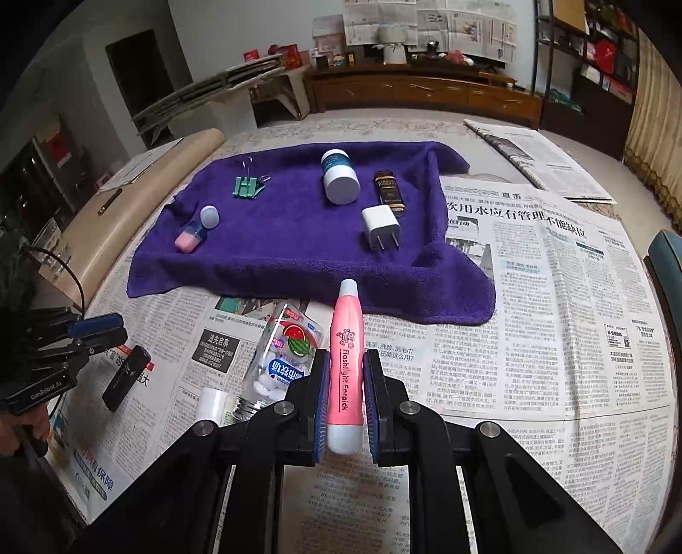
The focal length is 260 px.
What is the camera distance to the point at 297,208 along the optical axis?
275 millimetres

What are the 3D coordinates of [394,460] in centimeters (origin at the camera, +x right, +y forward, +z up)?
(1.4, 6.6, -5.1)

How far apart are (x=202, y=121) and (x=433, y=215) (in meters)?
1.60

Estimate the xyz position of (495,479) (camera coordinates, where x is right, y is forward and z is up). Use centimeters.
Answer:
(3.7, 4.5, -4.7)

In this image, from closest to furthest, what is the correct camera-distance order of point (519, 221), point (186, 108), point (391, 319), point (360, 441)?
point (360, 441), point (391, 319), point (519, 221), point (186, 108)

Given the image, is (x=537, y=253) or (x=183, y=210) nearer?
(x=537, y=253)

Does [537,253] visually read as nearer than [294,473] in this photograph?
No

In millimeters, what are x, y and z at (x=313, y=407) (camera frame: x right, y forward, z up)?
(-11, 80, -38)

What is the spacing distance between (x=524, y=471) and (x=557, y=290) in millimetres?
196

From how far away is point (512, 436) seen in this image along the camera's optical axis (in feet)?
0.41

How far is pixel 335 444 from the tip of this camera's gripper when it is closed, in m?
0.04

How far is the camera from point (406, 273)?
166 millimetres

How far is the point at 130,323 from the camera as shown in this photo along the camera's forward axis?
0.22m

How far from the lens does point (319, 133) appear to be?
42.6 centimetres

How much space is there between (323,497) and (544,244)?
0.28 metres

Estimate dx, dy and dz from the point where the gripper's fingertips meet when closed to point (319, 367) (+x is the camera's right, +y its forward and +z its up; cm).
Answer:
(-1.2, -2.6, 0.5)

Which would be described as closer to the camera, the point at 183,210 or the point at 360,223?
the point at 360,223

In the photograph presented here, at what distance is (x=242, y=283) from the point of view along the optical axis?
204 millimetres

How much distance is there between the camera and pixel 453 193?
268 mm

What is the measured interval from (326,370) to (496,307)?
0.15m

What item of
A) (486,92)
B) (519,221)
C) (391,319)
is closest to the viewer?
(391,319)

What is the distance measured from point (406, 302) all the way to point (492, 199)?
0.602ft

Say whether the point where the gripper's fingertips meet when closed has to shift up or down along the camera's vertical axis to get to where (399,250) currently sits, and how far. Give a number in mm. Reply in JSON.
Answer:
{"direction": "up", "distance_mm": 71}

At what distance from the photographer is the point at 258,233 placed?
261 millimetres

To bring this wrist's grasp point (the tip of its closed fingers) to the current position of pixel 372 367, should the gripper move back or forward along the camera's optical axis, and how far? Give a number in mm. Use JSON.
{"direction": "back", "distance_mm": 25}

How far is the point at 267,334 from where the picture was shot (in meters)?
0.15

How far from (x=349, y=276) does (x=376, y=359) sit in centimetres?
7.7
